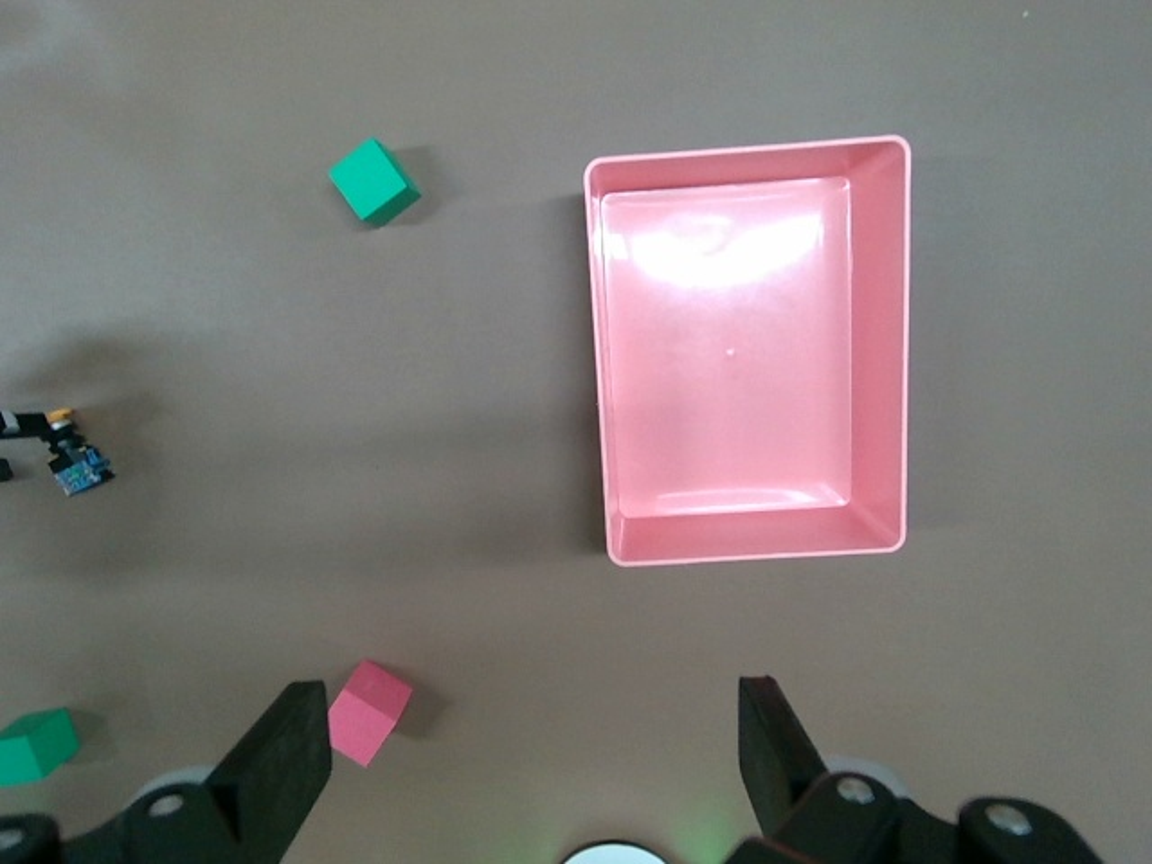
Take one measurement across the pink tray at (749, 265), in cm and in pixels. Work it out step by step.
Real size ≈ 32.6 cm
Edges: (746, 148), (768, 556)
Size in the image = √((768 − 746)² + (556 − 148)²) = 409 px
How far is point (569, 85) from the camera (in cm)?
59.9
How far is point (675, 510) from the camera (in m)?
0.666
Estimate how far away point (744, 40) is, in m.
0.586
